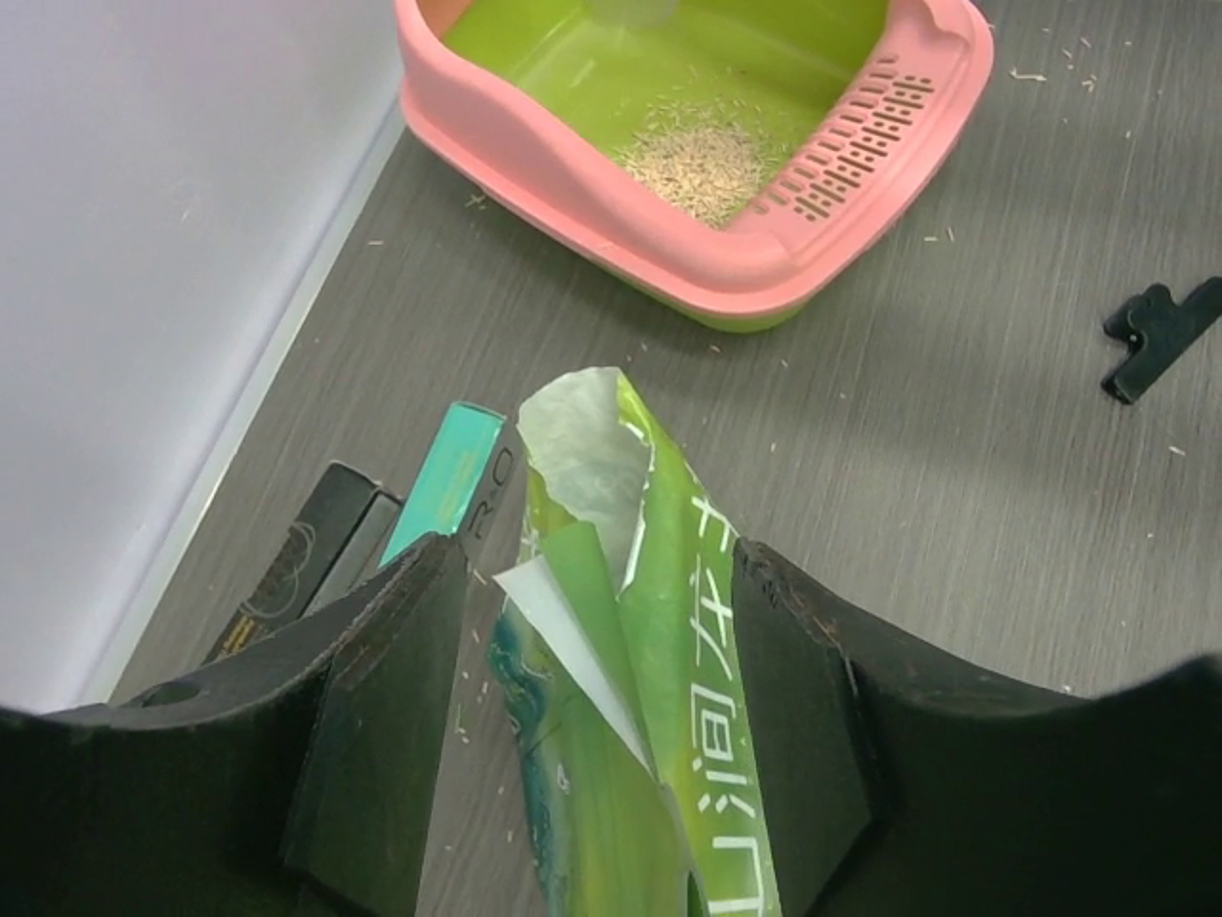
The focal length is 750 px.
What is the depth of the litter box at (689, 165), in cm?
47.5
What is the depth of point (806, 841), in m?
0.097
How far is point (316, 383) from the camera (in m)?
0.571
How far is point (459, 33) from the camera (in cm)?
55.3
